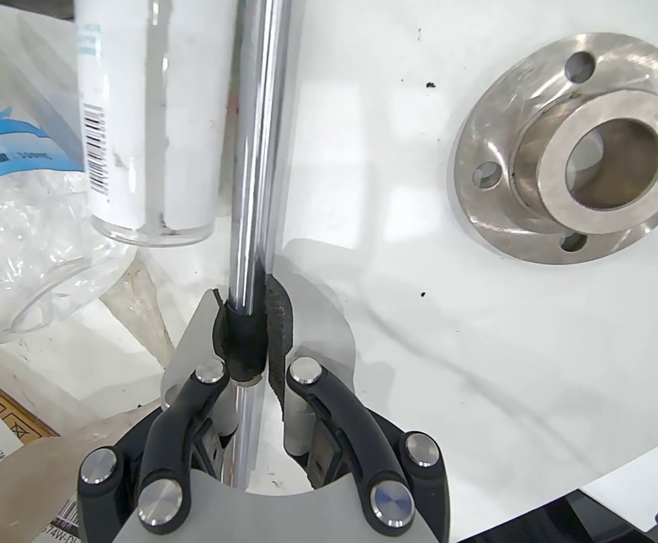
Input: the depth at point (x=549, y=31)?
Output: 3.1 inches
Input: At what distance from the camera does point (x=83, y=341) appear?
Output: 6.4 inches
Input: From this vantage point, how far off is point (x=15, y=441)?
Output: 7.6 inches
